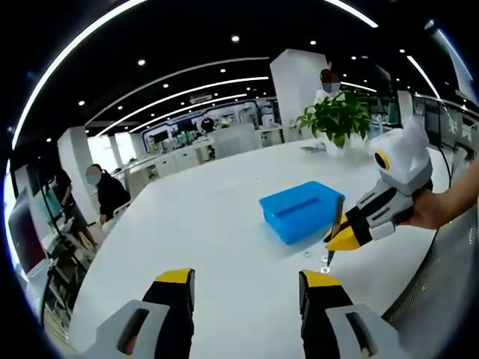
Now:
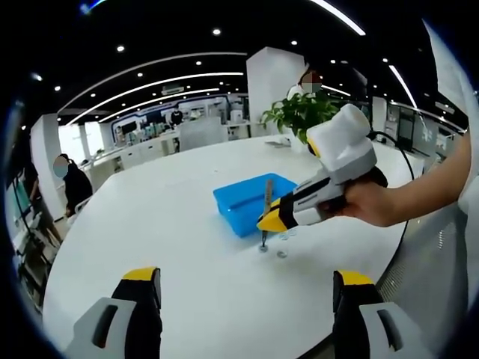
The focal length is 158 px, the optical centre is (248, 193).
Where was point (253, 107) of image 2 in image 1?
[283, 110]
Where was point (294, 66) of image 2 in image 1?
[317, 66]
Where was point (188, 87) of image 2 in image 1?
[216, 94]
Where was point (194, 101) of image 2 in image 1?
[223, 108]
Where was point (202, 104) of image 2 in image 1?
[232, 110]
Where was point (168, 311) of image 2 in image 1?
[217, 315]
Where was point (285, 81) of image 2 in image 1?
[311, 83]
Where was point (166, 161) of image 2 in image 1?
[204, 169]
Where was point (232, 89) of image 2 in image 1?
[260, 93]
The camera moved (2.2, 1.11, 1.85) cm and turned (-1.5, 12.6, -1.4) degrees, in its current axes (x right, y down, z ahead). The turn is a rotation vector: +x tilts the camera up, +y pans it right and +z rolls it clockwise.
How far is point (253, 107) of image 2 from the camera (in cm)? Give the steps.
Match in image 1: (283, 110)
Lens distortion: too large to triangulate
Depth ≈ 313.4 cm
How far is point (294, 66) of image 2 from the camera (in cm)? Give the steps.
Match in image 1: (317, 66)
Lens distortion: too large to triangulate
Depth ≈ 229.3 cm
